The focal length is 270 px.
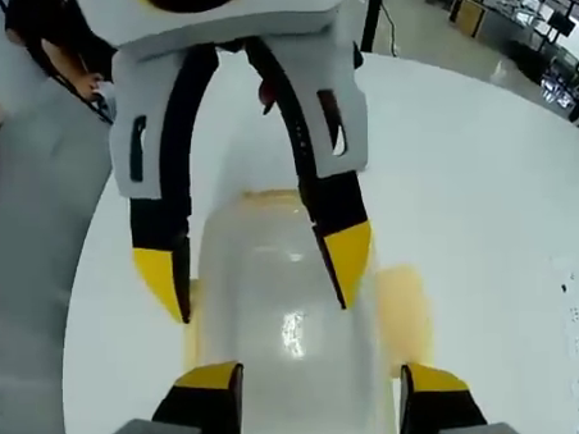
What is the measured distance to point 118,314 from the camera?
0.204 m

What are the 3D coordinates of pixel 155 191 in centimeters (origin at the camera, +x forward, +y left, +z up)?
(9.5, 5.2, 1.0)

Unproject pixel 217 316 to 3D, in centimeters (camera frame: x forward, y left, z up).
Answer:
(20.3, 6.0, -8.0)

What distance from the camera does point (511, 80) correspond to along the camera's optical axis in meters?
2.265

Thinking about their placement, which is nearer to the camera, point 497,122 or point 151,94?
point 151,94

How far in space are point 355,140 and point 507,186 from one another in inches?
13.17

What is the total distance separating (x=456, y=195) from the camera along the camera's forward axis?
0.271m

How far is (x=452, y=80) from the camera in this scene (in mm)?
441

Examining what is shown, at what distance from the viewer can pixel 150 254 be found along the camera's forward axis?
0.105 meters

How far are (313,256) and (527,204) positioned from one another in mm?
316

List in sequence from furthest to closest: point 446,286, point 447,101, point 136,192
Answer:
point 447,101 > point 446,286 > point 136,192

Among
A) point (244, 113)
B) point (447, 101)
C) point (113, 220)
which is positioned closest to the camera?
point (113, 220)

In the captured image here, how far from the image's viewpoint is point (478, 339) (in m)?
0.184

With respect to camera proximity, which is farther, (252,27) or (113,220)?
(113,220)

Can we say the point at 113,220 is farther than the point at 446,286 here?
Yes

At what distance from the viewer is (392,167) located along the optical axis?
291 mm

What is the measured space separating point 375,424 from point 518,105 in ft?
2.308

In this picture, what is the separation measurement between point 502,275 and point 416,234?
11.3 cm

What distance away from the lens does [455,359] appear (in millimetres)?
178

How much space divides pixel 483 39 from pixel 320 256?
15.873 feet

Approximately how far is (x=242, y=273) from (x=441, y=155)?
0.281 meters

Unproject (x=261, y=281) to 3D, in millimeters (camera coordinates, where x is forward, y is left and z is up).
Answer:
(222, 24, -54)

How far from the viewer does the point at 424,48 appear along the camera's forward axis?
2331 millimetres
